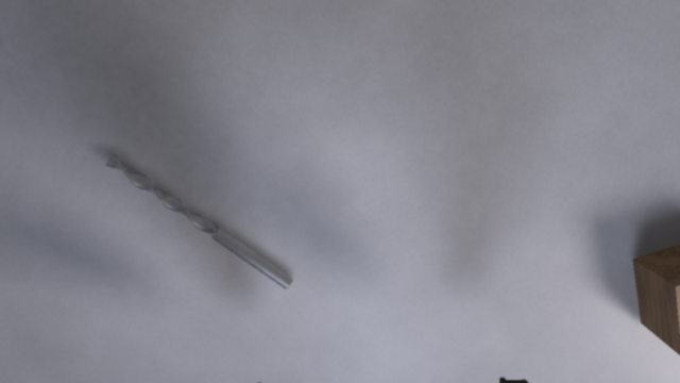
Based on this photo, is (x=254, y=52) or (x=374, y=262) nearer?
(x=254, y=52)

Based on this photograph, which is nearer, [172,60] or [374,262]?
[172,60]

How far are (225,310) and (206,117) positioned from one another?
63mm

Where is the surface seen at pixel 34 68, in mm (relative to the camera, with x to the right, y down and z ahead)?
(-80, -32, 100)

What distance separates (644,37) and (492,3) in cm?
4.3

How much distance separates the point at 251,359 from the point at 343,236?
56 mm

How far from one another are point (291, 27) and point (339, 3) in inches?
0.53

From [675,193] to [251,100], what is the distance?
0.429ft

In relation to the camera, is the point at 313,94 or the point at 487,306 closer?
the point at 313,94

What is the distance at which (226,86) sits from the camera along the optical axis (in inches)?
4.07

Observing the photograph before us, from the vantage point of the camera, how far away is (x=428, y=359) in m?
0.135

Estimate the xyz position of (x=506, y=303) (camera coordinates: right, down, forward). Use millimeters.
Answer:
(56, 38, 129)

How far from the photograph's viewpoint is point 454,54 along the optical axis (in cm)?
10.3

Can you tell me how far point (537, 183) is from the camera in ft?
0.379

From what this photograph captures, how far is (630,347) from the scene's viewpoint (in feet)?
0.449

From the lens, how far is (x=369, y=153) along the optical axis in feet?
0.363

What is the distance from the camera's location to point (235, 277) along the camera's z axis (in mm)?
122

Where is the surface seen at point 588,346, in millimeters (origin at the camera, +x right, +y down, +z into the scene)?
(88, 55, 136)

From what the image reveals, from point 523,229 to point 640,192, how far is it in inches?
1.44

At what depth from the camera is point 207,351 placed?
0.131 metres

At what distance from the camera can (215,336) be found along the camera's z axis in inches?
5.08
